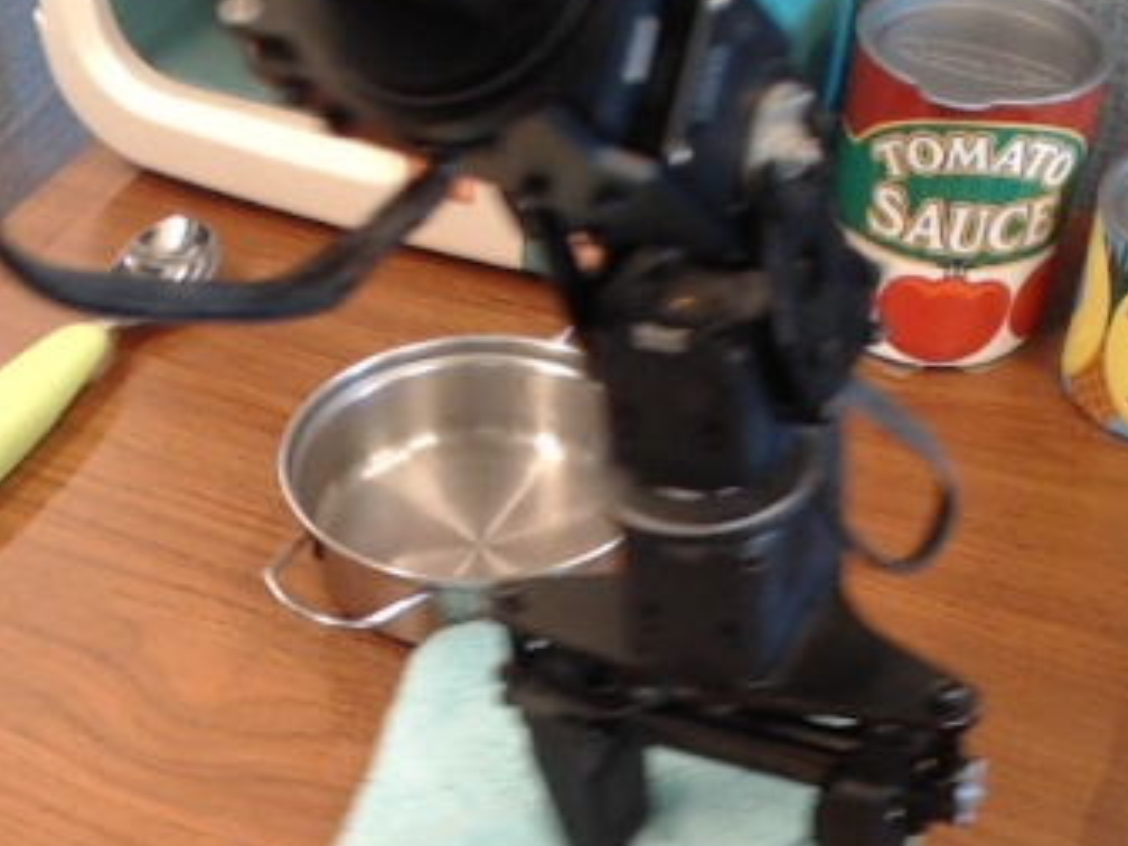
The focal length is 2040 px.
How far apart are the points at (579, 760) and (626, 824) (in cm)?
3.7
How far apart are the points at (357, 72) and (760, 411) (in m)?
0.12
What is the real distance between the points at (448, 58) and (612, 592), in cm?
18.5
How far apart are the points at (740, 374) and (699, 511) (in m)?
0.03
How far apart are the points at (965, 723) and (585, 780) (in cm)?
8.4
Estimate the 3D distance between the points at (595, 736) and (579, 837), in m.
0.03
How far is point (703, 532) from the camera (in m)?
0.35
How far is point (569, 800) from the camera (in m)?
0.43
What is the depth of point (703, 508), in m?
0.35
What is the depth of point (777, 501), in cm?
35.3
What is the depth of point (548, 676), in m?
0.42
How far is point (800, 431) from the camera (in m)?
0.35
